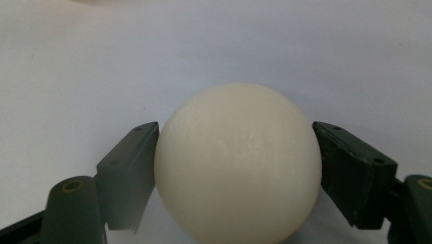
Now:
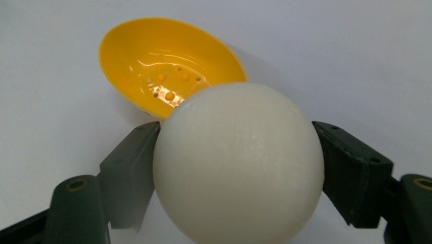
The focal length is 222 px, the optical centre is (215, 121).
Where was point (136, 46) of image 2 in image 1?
out of view
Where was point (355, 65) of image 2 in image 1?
out of view
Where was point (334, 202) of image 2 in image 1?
on the gripper
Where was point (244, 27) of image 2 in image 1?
out of view
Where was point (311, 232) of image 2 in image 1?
[219, 20]
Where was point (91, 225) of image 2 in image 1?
on the gripper
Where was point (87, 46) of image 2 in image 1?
out of view
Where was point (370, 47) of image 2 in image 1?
out of view
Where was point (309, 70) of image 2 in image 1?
out of view
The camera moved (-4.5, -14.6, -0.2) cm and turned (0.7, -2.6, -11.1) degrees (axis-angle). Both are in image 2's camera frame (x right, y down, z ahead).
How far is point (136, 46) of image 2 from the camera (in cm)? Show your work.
Same point in image 1: out of view, so can't triangulate
Depth by eye ~ 19.0 cm
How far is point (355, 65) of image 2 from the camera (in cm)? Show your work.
Same point in image 1: out of view, so can't triangulate
Depth by eye ~ 20.3 cm
